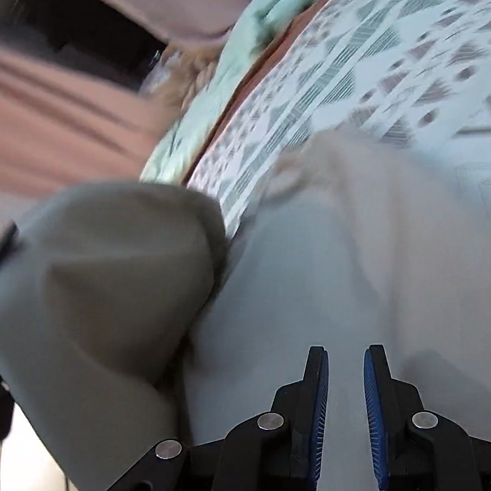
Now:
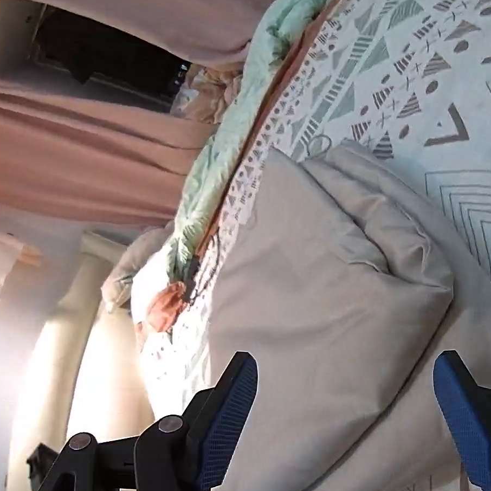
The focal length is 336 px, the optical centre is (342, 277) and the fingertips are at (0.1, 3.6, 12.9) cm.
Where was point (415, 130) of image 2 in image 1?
[443, 118]
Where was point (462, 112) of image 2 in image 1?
out of view
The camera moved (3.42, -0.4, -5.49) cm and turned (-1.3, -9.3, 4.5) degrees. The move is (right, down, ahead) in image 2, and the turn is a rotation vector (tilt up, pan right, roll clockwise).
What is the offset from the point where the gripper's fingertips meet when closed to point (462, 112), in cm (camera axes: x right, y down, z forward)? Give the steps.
Match in image 1: out of view, so can't triangulate
Depth by eye ≈ 20.2 cm
Right of the camera ≈ 8.3 cm
Down from the camera ≈ -11.4 cm
From the fingertips = (right, down, depth) - fingertips = (8.3, -11.4, 20.2) - (0.1, 3.6, 12.9) = (8.2, -15.0, 7.3) cm
Is that point where the fingertips would close? no
